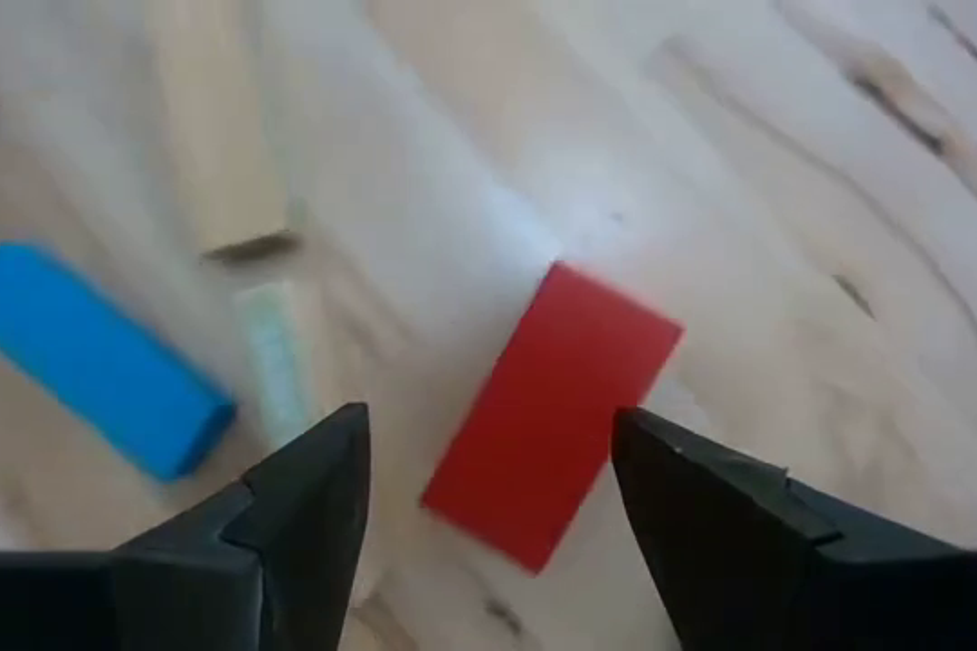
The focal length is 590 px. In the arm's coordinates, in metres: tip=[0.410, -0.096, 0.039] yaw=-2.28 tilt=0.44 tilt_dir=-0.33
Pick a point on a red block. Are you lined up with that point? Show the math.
Red block: pixel (552, 415)
Going straight down, the gripper lands at: (504, 420)
Error right in the image: about 0.010 m
Error up in the image: about 0.001 m
Image right, in the arm's axes = (cos(yaw), sin(yaw)) = (cos(-2.28), sin(-2.28)) = (-0.651, -0.759)
Image up, in the arm's axes = (-sin(yaw), cos(yaw)) = (0.759, -0.651)
Move = error right * image right + error up * image up = 0.010 * (-0.651, -0.759) + 0.001 * (0.759, -0.651) = (-0.006, -0.008) m
Target = tip + move = (0.410, -0.096) + (-0.006, -0.008) = (0.404, -0.104) m
Length of the move = sqrt((-0.006)^2 + (-0.008)^2) = 0.010 m
Lined up (within 0.02 m)? 0.010 < 0.02, so yes
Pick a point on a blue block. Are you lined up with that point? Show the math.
Blue block: pixel (94, 384)
Going straight down, the gripper lands at: (504, 420)
Error right in the image: about -0.108 m
Error up in the image: about 0.005 m
Image right, in the arm's axes = (cos(yaw), sin(yaw)) = (cos(-2.28), sin(-2.28)) = (-0.651, -0.759)
Image up, in the arm's axes = (-sin(yaw), cos(yaw)) = (0.759, -0.651)
Move = error right * image right + error up * image up = -0.108 * (-0.651, -0.759) + 0.005 * (0.759, -0.651) = (0.074, 0.079) m
Target = tip + move = (0.410, -0.096) + (0.074, 0.079) = (0.484, -0.017) m
Length of the move = sqrt(0.074^2 + 0.079^2) = 0.108 m
Lined up (within 0.02 m)? 0.108 >= 0.02, so no
